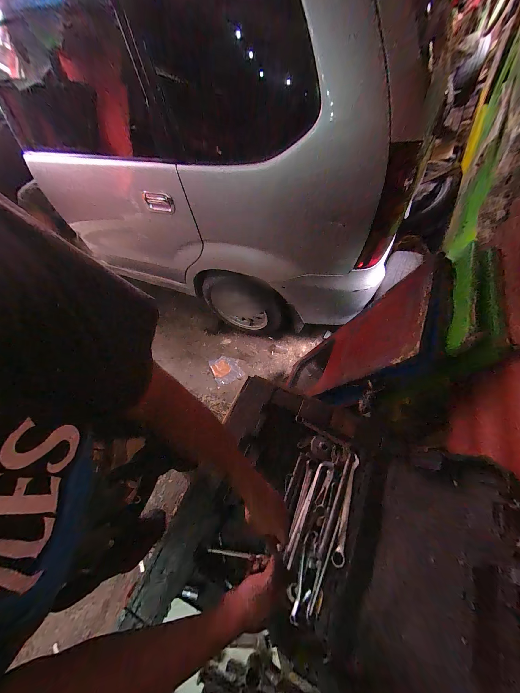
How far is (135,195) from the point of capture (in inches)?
51.82

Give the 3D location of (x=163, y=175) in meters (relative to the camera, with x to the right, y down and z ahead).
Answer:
(-0.480, -0.851, 1.171)

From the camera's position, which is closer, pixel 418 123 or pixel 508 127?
pixel 508 127

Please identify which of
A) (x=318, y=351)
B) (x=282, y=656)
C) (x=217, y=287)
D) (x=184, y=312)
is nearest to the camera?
(x=282, y=656)

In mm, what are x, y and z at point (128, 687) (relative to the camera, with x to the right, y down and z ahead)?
(-154, 401, 276)

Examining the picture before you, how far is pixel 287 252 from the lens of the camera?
1.101 metres

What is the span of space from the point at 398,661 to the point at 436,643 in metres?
0.092

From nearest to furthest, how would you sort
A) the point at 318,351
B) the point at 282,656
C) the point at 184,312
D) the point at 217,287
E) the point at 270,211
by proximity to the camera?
1. the point at 282,656
2. the point at 270,211
3. the point at 318,351
4. the point at 217,287
5. the point at 184,312

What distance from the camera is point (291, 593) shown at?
0.546 m

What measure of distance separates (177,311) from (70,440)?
5.379 ft

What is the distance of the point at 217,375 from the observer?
5.306 ft

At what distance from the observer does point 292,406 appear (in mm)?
723

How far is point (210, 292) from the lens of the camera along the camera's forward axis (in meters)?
1.545

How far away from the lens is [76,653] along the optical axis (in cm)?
27.8

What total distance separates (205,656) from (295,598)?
30.9cm

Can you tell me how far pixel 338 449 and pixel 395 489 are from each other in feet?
0.505

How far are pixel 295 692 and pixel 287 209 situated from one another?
1.360 m

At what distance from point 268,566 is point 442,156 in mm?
2734

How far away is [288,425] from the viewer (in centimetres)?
70.6

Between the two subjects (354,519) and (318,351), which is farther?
(318,351)

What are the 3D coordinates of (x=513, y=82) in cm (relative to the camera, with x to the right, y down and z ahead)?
(134.5, -140.2, 124.9)

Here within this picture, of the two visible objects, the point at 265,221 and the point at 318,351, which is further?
the point at 318,351

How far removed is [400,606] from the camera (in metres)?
0.461
